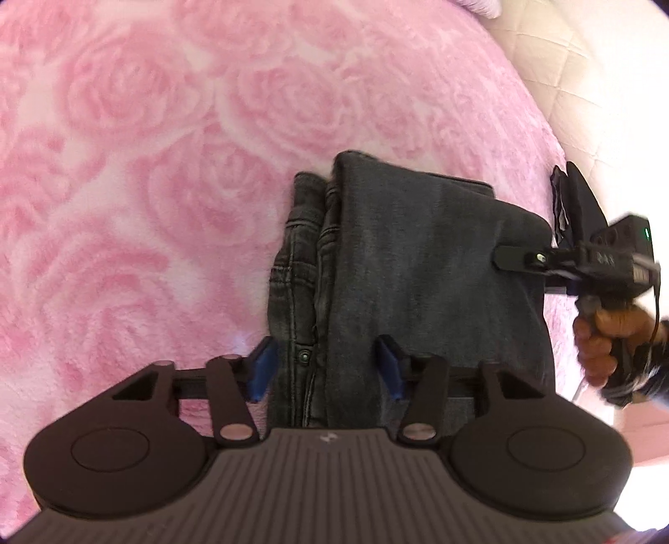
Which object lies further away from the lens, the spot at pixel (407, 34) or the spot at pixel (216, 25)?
The spot at pixel (407, 34)
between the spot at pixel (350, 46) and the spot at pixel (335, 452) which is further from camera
The spot at pixel (350, 46)
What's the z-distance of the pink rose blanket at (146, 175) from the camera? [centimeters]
About 15.6 centimetres
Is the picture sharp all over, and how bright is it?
It is brightly lit, especially at the right edge, but looks somewhat soft rather than crisp all over.
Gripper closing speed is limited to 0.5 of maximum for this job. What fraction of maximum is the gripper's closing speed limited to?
The closing speed is limited to 0.5 of maximum.
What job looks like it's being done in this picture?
Grippers appear to be folding or handling a dark denim-like garment.
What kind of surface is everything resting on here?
It is a soft pink fabric covered in a rose pattern.
